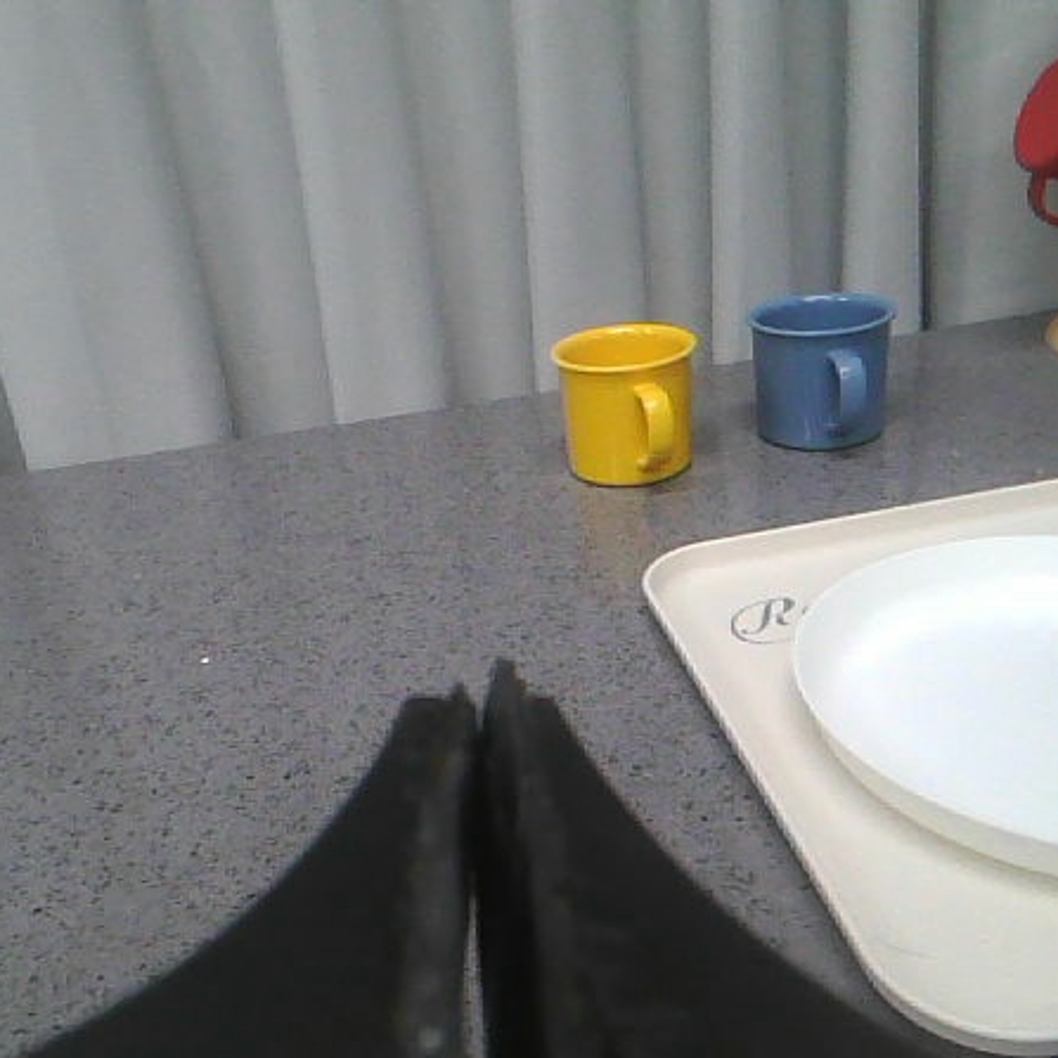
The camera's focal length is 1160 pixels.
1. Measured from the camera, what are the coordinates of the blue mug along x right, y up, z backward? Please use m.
(0.176, 0.089, -0.607)
